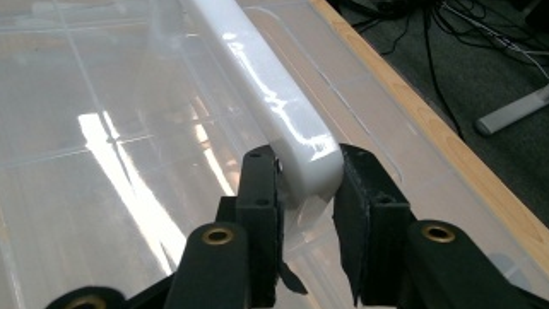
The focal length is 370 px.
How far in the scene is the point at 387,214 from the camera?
0.242ft

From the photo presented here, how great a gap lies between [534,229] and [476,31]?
1.534 meters

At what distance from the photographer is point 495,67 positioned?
59.84 inches

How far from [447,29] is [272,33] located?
1.420 meters

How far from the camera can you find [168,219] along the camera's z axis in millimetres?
293

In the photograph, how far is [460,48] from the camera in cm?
155.1

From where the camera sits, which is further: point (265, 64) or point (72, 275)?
point (72, 275)

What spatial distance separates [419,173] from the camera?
0.387 m

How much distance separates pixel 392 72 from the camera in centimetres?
46.1

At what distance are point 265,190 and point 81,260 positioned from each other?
238 millimetres

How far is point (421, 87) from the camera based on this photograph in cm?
139.3

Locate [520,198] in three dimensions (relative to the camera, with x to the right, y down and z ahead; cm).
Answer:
(81.0, 14.6, 121.3)

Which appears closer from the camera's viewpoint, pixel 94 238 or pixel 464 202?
pixel 94 238

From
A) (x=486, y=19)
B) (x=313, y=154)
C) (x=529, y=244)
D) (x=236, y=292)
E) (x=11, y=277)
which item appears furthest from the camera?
(x=486, y=19)

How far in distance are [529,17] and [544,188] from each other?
3.051 ft

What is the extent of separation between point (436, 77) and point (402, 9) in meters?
0.334

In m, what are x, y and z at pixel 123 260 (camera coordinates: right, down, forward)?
(-0.109, 0.077, 0.269)

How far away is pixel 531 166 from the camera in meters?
1.286

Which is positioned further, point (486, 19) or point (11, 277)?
point (486, 19)

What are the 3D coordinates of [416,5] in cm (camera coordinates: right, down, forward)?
(60.3, -63.2, 155.9)

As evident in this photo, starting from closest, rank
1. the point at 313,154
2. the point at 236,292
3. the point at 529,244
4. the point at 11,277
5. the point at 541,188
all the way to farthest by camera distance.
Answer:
the point at 236,292 → the point at 313,154 → the point at 11,277 → the point at 529,244 → the point at 541,188

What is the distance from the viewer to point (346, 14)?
5.112ft
